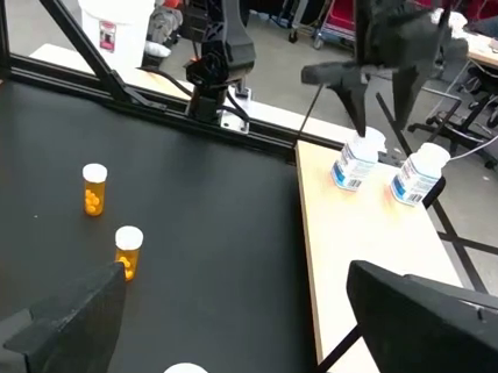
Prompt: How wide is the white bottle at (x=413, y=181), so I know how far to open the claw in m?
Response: roughly 0.048 metres

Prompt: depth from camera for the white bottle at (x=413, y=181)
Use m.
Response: roughly 0.527 metres

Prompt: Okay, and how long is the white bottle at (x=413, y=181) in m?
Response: roughly 0.088 metres

